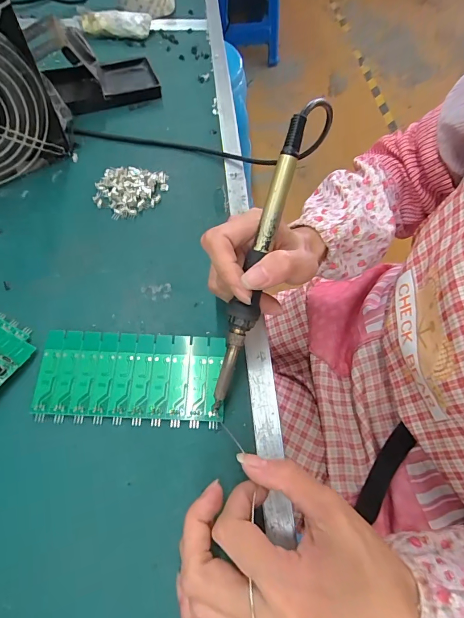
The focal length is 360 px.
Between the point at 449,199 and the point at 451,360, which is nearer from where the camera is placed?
the point at 451,360

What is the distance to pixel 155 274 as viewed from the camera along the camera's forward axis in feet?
1.063

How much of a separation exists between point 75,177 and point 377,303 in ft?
1.196

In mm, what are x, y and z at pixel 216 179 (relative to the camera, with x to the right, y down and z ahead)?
(-16, -139, 379)

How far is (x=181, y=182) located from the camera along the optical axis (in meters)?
0.379

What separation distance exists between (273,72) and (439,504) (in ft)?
6.896

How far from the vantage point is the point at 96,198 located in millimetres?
359

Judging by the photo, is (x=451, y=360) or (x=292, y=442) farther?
(x=292, y=442)

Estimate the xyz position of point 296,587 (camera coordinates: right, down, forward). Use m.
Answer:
(0.029, 0.126, 0.161)

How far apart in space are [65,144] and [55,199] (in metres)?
0.070

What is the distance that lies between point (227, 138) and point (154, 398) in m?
0.302

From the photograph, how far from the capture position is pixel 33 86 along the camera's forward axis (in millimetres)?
325

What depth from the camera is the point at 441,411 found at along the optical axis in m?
0.280

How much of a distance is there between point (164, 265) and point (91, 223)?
0.294 feet

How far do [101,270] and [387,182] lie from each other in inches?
11.57

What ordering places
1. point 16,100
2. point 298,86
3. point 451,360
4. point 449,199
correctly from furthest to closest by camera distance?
point 298,86
point 16,100
point 449,199
point 451,360

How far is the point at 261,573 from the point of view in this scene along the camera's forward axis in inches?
6.47

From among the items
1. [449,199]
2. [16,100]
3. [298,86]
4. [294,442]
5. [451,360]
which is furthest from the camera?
[298,86]

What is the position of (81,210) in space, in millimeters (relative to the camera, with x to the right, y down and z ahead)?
(-149, -98, 354)

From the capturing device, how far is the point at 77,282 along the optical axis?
31.8 cm

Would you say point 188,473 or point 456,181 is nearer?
point 188,473

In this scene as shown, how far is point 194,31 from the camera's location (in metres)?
0.526

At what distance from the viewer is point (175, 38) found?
1.686 ft
